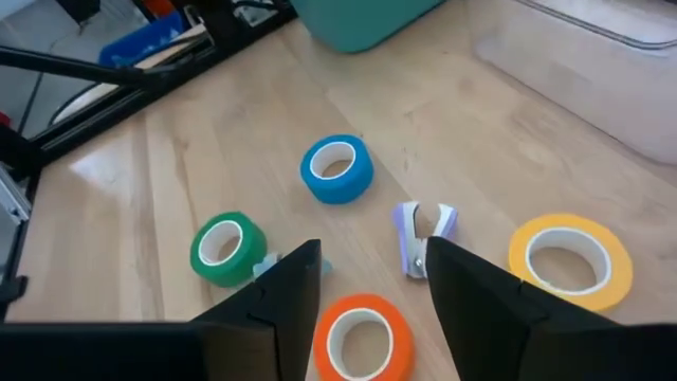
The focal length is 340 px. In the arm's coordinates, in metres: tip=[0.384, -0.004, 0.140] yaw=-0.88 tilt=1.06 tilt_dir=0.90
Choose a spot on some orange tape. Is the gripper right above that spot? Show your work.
Orange tape: pixel (363, 339)
Spot straight below the gripper: (437, 355)
Error right in the image ~ -0.048 m
Error up in the image ~ 0.014 m
Image right, in the arm's axes = (cos(yaw), sin(yaw)) = (cos(-0.88), sin(-0.88)) = (0.637, -0.771)
Image up, in the arm's axes = (-sin(yaw), cos(yaw)) = (0.771, 0.637)
Move = error right * image right + error up * image up = -0.048 * (0.637, -0.771) + 0.014 * (0.771, 0.637) = (-0.020, 0.046) m
Target = tip + move = (0.384, -0.004) + (-0.020, 0.046) = (0.364, 0.042) m
Length of the move = sqrt((-0.020)**2 + 0.046**2) = 0.050 m
Lined up (within 0.02 m)? 0.050 >= 0.02, so no
